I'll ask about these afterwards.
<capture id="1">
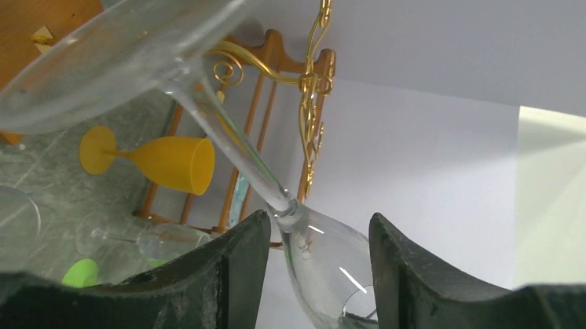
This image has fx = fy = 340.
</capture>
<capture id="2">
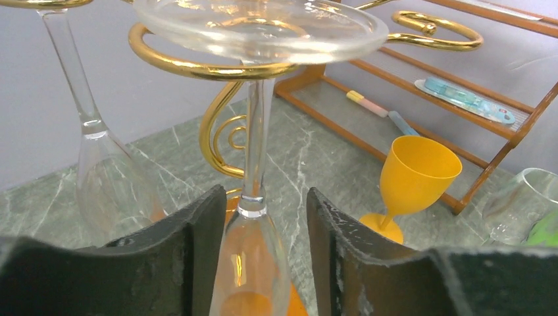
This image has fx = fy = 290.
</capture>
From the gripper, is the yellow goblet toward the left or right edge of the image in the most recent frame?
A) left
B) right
B)
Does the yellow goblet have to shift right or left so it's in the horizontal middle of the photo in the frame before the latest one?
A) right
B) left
A)
